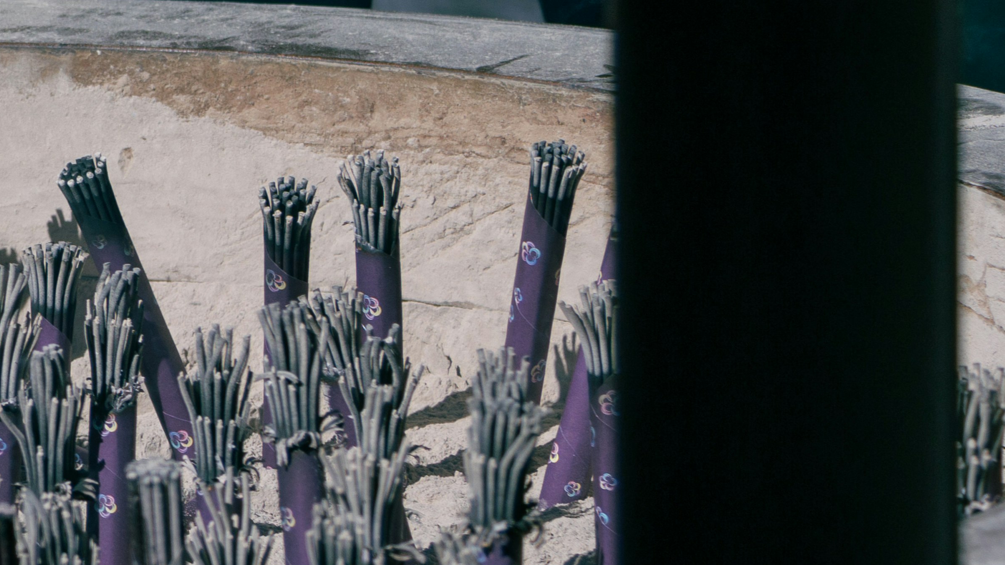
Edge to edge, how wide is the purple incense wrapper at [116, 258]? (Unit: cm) 1.7
